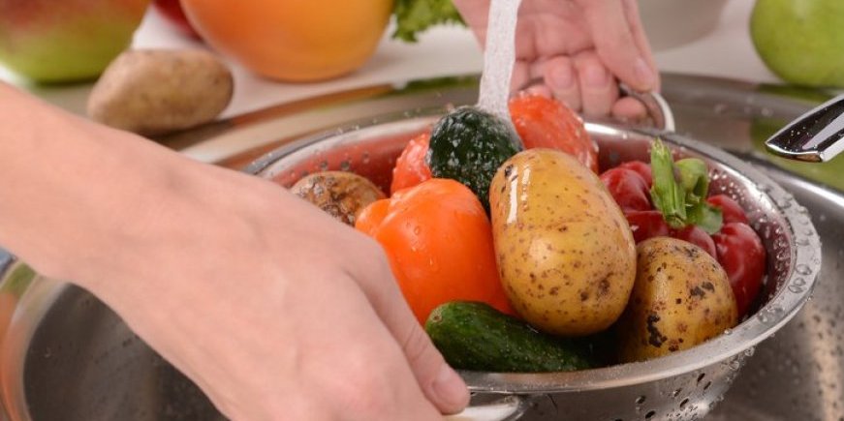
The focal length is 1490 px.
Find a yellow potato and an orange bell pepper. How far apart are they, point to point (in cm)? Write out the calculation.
Yellow potato: at (561, 244), depth ≈ 67.8 cm
Orange bell pepper: at (436, 246), depth ≈ 70.6 cm
Gap across the image ≈ 5.7 cm
Depth gap = 70.6 − 67.8 = 2.8 cm
Total distance = √(gap across the image² + depth gap²) = √(5.7² + 2.8²) = 6.4 cm
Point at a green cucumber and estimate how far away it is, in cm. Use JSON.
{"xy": [501, 342], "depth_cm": 68.1}
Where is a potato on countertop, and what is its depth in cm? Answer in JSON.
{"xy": [161, 90], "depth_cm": 98.6}
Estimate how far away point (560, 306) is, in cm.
68.7
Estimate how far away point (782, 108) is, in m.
0.996
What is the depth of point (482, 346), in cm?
67.8
